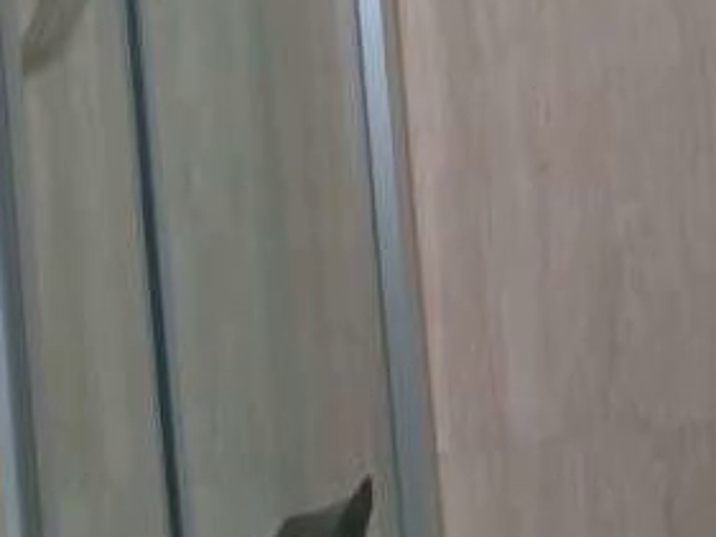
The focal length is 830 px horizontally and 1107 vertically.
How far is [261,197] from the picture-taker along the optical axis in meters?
0.607

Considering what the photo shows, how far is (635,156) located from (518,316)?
0.513 ft

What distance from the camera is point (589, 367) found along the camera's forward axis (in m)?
0.734

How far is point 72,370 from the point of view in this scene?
1.367 ft

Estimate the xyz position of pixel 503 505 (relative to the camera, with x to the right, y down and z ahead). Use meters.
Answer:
(0.133, 0.163, 0.753)

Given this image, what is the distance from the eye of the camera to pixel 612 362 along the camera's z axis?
727mm

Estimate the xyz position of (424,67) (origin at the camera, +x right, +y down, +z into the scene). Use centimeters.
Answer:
(6.5, -14.7, 80.9)

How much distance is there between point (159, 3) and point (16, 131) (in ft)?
0.345

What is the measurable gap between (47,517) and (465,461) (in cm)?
43.5

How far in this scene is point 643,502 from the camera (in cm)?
70.7

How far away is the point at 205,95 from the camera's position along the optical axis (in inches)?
20.68

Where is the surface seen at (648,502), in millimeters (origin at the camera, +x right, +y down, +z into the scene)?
(256, 158, 705)

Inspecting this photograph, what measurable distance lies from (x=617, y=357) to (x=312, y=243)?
0.921 ft

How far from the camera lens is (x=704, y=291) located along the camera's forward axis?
70.1cm

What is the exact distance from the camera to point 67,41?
0.418 meters

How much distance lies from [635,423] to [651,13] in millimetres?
287

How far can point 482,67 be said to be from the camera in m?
0.789
